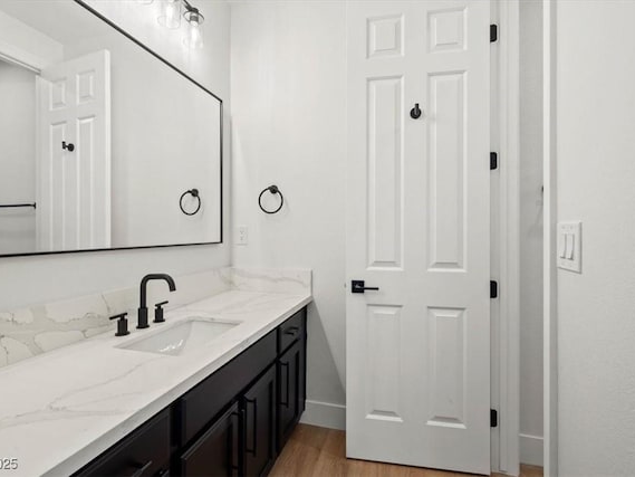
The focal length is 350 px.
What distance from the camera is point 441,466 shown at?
181 centimetres

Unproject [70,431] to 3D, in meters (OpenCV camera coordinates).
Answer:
(-0.48, 0.38, 0.67)

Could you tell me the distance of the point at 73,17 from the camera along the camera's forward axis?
1.24 m

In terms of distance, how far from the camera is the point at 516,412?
182cm

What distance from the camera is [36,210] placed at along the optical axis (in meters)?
1.10

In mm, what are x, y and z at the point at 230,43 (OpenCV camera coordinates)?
(-589, -1319, 2341)

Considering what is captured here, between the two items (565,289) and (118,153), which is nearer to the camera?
(565,289)

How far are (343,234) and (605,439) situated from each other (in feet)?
5.23

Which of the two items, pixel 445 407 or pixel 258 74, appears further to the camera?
pixel 258 74

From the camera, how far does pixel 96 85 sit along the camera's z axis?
1.32 metres

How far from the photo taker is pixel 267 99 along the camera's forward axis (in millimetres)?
2291

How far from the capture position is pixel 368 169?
188cm

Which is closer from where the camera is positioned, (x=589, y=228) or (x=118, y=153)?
(x=589, y=228)

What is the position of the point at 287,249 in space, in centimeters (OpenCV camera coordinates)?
(-20, 7, 225)

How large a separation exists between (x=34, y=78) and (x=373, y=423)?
2078mm

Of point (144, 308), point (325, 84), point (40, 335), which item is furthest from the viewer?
point (325, 84)

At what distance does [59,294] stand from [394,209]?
1.50 meters

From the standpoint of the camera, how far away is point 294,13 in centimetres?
223

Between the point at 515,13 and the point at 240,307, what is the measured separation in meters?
2.06

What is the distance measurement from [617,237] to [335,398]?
1.91 metres

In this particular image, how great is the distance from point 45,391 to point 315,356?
1586 mm

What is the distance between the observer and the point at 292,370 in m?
1.91

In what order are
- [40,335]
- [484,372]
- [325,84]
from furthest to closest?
[325,84] > [484,372] > [40,335]
